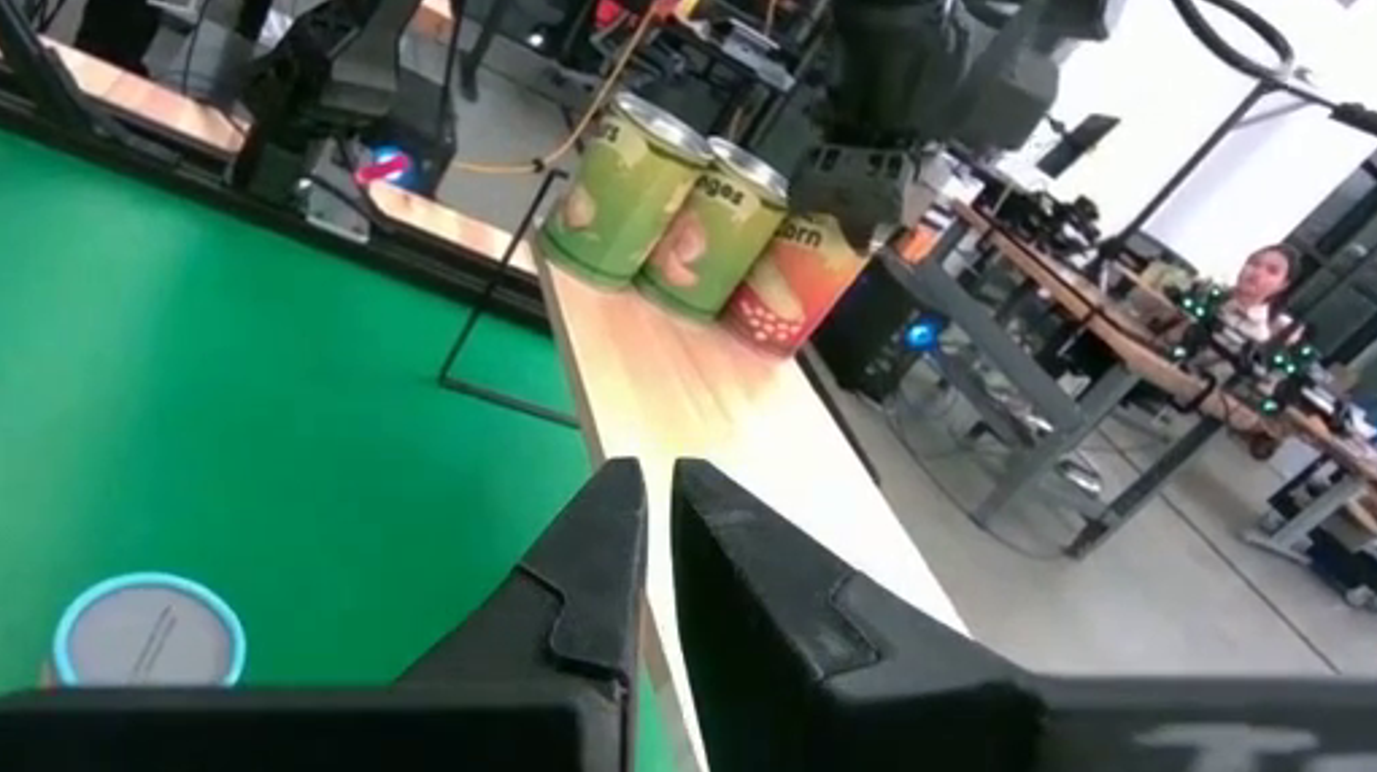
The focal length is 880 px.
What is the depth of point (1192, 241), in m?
3.596
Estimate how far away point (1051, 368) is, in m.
3.225
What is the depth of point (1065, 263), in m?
3.467
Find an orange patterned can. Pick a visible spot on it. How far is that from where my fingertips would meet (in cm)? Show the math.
Where the fingertips would meet: at (675, 504), depth ~ 10.9 cm
Orange patterned can: at (808, 265), depth ~ 54.5 cm
Forward = object depth - fingertip depth = 54.5 - 10.9 = 43.6 cm
Right of the fingertips ~ 12.5 cm
Down from the fingertips ~ -7.3 cm
Total distance = sqrt(forward**2 + right**2 + down**2) = sqrt(43.6**2 + 12.5**2 + (-7.3)**2) = 45.9 cm
